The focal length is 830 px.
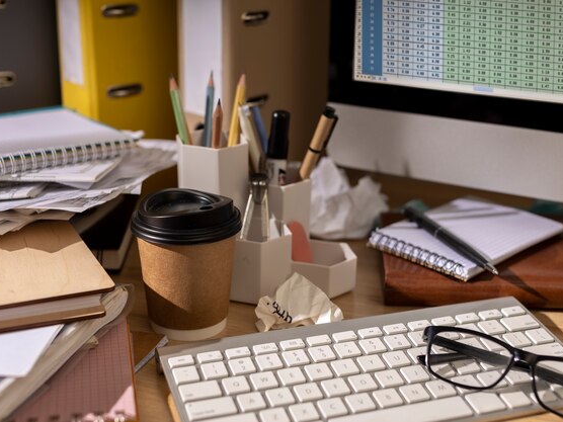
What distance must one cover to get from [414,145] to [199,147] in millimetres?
255

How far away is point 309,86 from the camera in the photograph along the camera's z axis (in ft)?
3.49

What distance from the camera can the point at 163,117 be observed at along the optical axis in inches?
42.0

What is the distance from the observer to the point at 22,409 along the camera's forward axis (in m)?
0.55

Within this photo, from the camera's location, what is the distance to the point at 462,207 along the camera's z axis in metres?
0.93

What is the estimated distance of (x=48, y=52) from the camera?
3.45 feet

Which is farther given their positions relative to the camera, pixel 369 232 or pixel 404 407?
pixel 369 232

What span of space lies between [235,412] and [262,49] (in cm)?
53

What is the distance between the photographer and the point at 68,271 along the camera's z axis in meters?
0.65

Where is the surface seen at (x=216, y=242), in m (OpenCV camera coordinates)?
(-0.05, 0.03, 0.68)

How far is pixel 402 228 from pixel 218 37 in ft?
0.96

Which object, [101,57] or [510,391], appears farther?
[101,57]

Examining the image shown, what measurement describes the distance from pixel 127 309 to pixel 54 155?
213 mm

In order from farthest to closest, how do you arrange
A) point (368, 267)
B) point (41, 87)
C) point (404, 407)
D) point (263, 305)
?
point (41, 87)
point (368, 267)
point (263, 305)
point (404, 407)

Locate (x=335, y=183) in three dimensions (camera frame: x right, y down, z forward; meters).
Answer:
(0.07, -0.03, 1.01)

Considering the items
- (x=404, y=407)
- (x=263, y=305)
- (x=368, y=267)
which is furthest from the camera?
(x=368, y=267)

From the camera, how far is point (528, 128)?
836 millimetres

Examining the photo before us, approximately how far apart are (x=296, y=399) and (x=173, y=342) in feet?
0.54

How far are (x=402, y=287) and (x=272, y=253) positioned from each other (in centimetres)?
13

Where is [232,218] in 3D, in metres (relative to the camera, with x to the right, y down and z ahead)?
(-0.04, 0.01, 0.69)

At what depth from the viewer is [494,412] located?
589 mm

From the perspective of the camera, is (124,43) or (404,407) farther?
(124,43)

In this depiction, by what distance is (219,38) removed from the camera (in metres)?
0.93
